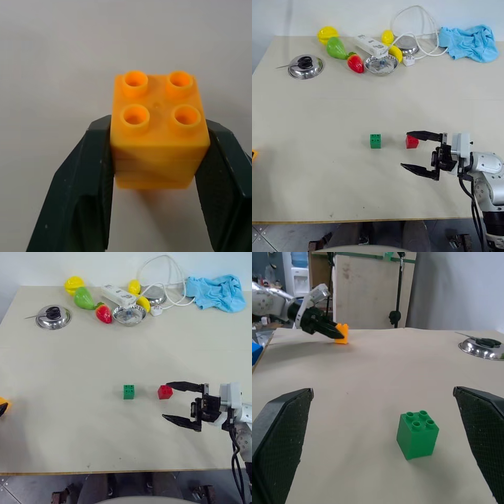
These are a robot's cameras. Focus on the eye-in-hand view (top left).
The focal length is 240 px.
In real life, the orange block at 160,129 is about 4 centimetres long.
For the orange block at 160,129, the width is 3 centimetres.
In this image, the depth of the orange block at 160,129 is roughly 8 centimetres.
